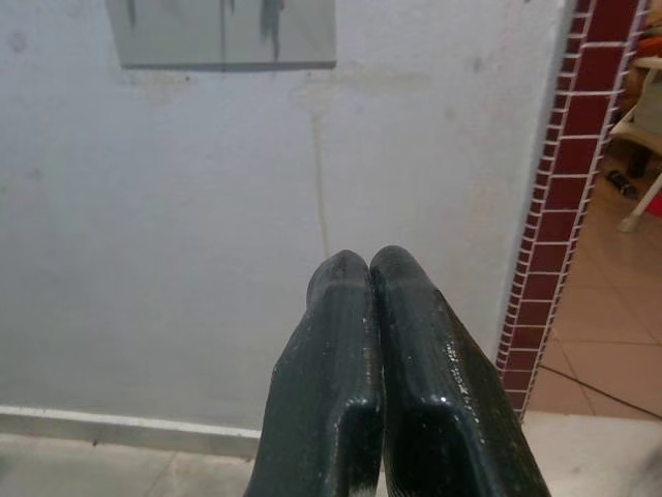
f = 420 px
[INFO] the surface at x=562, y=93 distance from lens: 49.0 cm
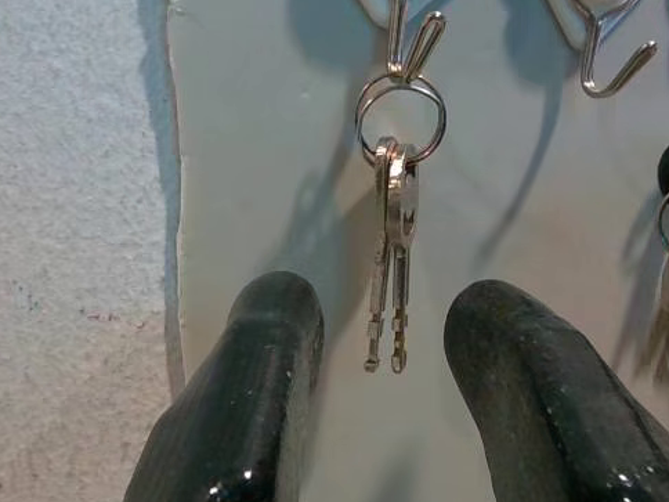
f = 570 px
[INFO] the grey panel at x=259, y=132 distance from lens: 13.1 cm
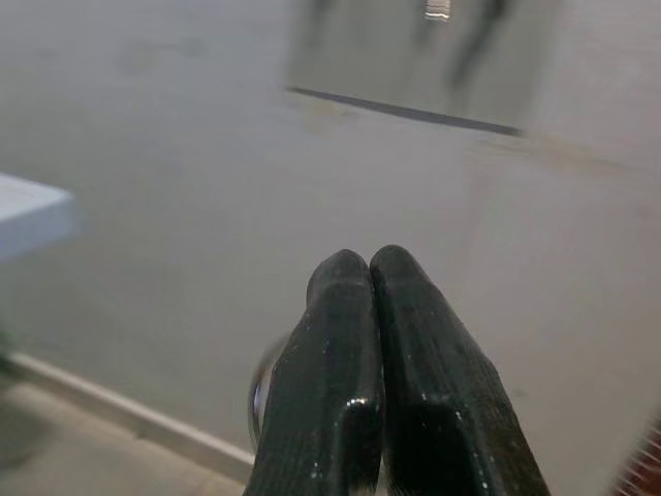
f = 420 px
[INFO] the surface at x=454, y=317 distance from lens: 7.1 cm
